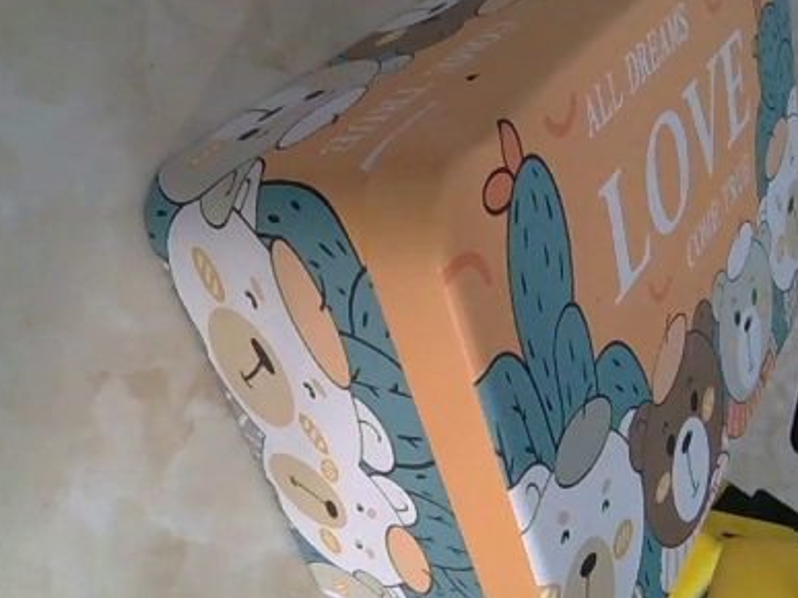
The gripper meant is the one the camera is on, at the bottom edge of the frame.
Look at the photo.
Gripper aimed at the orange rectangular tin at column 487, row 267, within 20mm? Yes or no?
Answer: no
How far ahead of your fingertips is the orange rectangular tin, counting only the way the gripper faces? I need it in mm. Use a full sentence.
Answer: The forward offset of the orange rectangular tin from the gripper's fingertips along the gripper's pointing direction is 37mm.
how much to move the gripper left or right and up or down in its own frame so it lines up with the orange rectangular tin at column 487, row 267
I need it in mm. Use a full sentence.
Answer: The in-plane displacement from the gripper axis to the orange rectangular tin at column 487, row 267 amounts to 21mm right and 22mm up.
